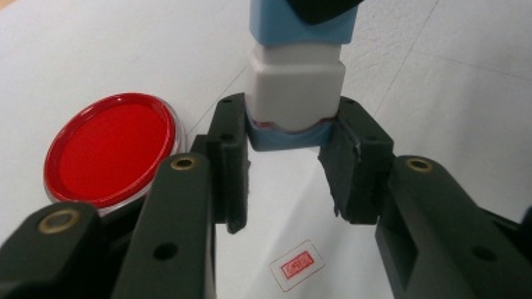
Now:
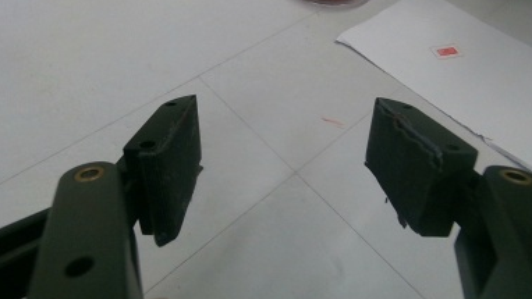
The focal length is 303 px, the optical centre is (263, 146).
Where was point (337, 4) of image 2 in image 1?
hidden
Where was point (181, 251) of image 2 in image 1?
out of view
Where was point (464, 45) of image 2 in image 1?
[324, 235]
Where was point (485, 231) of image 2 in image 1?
on the gripper
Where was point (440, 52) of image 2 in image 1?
[289, 270]
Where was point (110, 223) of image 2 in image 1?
on the gripper
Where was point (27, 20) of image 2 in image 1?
out of view
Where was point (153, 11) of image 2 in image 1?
out of view
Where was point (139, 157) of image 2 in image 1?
on the gripper
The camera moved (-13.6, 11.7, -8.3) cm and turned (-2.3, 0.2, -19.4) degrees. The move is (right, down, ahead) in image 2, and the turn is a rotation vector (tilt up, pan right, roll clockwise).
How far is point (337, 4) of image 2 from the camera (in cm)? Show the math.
In image 1: hidden, so can't triangulate
Depth by eye ≈ 24.2 cm
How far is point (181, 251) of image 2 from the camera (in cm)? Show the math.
In image 1: out of view, so can't triangulate
Depth by eye ≈ 13.6 cm
